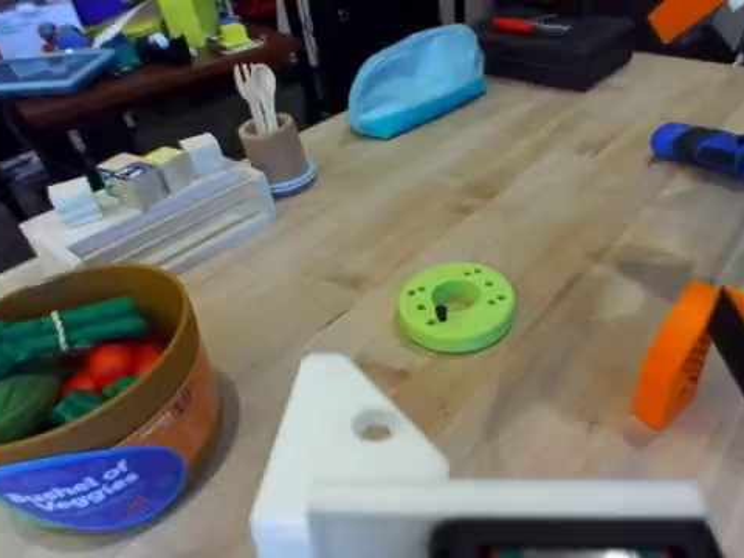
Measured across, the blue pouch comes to 98 mm.
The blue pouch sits 724 mm from the camera.
